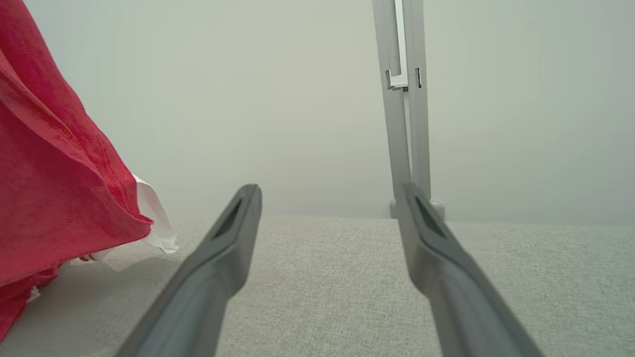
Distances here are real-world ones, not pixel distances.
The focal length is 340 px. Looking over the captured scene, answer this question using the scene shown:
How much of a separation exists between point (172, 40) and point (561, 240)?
0.803m

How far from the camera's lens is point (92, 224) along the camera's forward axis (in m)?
0.330

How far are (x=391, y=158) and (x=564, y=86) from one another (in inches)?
12.06

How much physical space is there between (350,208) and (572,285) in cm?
51.6

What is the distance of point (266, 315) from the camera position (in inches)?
11.81

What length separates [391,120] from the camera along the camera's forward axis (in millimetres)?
653

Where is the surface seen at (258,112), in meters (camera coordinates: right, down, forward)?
(-0.130, -0.149, 0.756)

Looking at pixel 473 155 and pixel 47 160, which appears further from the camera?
pixel 473 155

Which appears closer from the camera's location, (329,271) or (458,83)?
(329,271)

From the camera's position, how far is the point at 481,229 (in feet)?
1.236

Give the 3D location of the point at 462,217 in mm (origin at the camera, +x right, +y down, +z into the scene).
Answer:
(290, 77, 680)

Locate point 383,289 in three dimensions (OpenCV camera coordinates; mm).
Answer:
(59, 99, 306)

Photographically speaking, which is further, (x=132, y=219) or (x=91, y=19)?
(x=91, y=19)

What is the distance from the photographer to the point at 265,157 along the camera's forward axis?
2.629 ft

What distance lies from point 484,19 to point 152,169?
0.881 m

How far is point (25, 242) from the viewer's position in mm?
311

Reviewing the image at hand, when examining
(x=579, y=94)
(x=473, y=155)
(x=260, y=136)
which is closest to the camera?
(x=579, y=94)

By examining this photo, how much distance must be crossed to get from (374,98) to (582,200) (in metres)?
0.402

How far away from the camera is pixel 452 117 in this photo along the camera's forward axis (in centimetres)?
60.5

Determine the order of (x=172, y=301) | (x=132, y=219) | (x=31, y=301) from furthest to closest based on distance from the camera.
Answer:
(x=31, y=301)
(x=132, y=219)
(x=172, y=301)

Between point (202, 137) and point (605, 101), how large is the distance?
0.805 meters

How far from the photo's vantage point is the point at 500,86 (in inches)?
21.82

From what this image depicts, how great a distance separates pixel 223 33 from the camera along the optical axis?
705 millimetres
